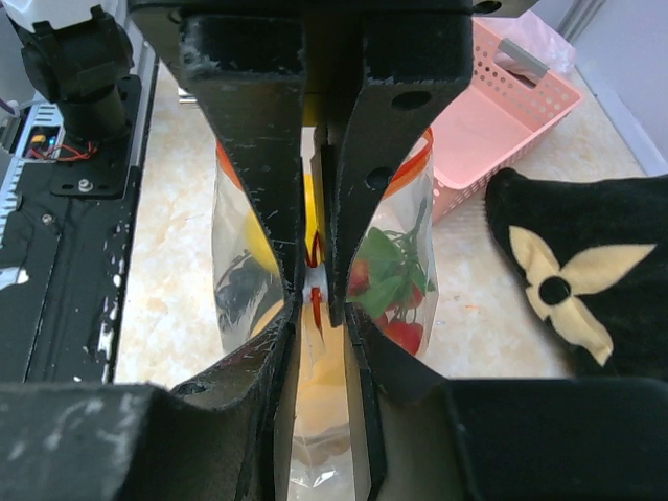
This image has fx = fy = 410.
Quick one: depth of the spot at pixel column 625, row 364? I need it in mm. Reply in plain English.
The spot at pixel column 625, row 364 has a depth from the camera of 349 mm.
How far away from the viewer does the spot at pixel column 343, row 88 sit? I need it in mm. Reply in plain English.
In camera coordinates, the spot at pixel column 343, row 88 has a depth of 92 mm.
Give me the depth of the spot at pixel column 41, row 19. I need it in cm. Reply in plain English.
The range from the camera to the spot at pixel column 41, row 19 is 33.2 cm.
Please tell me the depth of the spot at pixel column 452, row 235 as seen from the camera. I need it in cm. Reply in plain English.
In camera coordinates, the spot at pixel column 452, row 235 has a depth of 48.9 cm.
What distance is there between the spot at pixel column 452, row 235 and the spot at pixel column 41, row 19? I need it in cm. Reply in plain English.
The segment joining the spot at pixel column 452, row 235 and the spot at pixel column 41, row 19 has a length of 44.5 cm.
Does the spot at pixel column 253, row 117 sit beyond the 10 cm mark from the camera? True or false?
false
